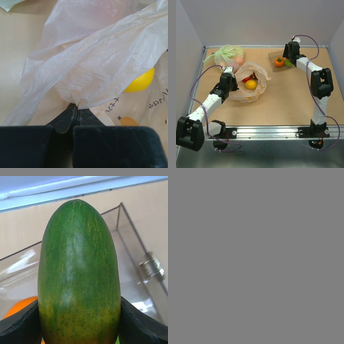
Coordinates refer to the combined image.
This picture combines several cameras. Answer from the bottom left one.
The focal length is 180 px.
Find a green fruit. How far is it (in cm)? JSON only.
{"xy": [79, 281], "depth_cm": 9.8}
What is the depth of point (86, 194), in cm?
29.3
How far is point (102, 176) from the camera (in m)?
0.290
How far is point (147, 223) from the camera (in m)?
0.265
